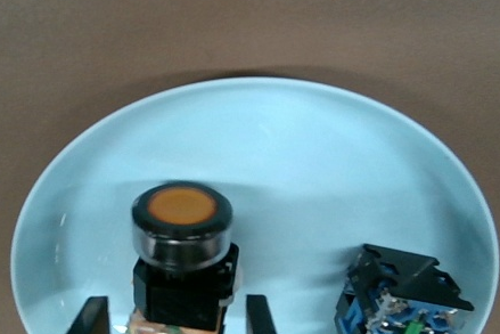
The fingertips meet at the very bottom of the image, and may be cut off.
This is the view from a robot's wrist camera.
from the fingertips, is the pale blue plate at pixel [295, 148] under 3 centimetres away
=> No.
